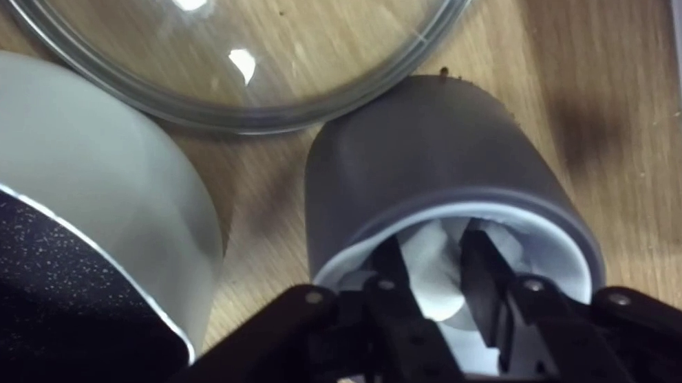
the mug near <432, 141> ↔ the spot at <540, 249> distance (mm)	48
the mug near <432, 141> depth value (mm)	164
depth order the spot at <641, 227> vs the spot at <457, 102> - farther	spot at <641, 227>
the spot at <411, 295> camera distance (mm)	122
